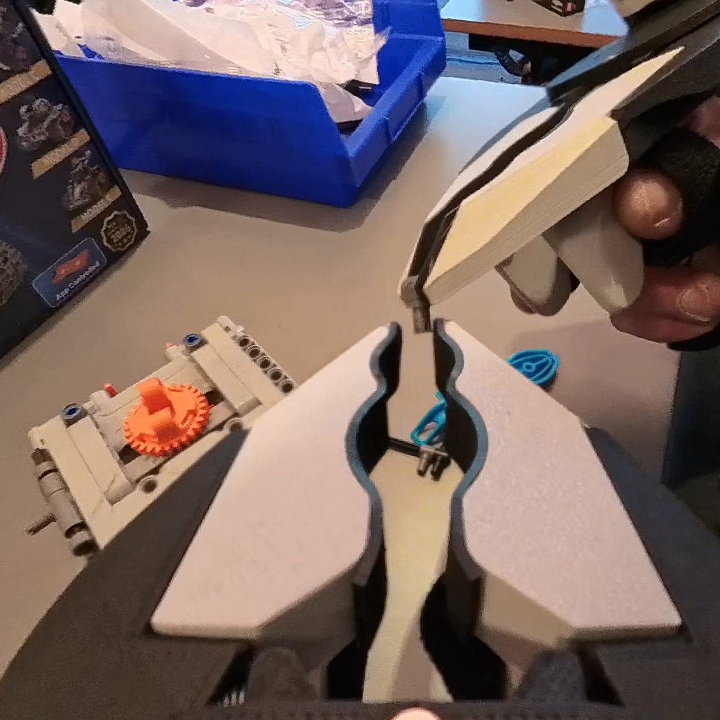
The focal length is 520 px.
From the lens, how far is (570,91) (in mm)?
183

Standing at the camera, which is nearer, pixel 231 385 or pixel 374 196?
pixel 231 385

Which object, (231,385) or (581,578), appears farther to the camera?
(231,385)

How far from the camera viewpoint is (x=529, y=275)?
0.180m

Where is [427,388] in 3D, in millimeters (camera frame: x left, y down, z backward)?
(-42, 18, -310)

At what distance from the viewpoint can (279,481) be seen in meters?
0.085

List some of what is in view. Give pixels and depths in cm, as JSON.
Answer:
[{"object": "grey table", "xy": [268, 271], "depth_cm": 40.0}, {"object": "orange gear", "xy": [160, 416], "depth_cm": 18.6}, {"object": "grey connector", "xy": [427, 457], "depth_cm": 27.6}]

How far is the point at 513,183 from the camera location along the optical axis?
135 mm

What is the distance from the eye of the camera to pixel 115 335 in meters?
0.381

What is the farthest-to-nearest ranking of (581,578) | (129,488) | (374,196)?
(374,196), (129,488), (581,578)

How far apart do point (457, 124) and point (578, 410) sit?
325 millimetres

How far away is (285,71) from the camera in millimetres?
400

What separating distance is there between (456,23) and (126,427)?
166.0cm

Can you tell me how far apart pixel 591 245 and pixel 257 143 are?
1.070ft

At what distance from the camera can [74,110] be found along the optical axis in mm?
371

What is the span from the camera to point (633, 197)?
0.143m

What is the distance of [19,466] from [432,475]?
0.780 feet

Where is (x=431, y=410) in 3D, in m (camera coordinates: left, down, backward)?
(-0.043, 0.030, -0.300)
